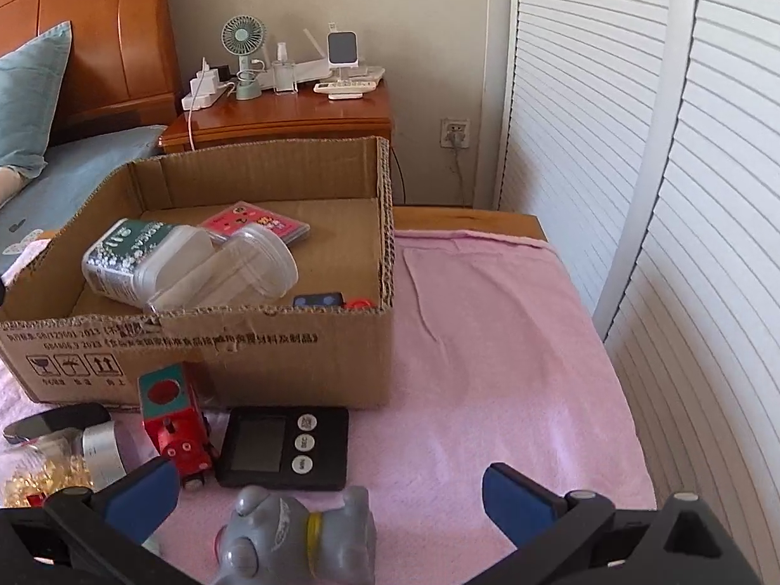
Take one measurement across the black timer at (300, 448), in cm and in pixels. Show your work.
Actual size ≈ 7.0 cm
Endpoints: (221, 446), (347, 450)
Apparent size = √((347 − 221)² + (450 − 446)²) = 126 px
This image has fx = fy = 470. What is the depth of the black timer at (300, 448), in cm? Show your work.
Distance from the camera = focal length × actual size ÷ apparent size = 470 × 7.0 ÷ 126 = 26.1 cm
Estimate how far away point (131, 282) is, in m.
0.295
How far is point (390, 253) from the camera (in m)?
0.255
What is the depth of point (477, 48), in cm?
101.9
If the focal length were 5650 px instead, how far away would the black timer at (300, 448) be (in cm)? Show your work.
Distance from the camera = focal length × actual size ÷ apparent size = 5650 × 7.0 ÷ 126 = 313.9 cm
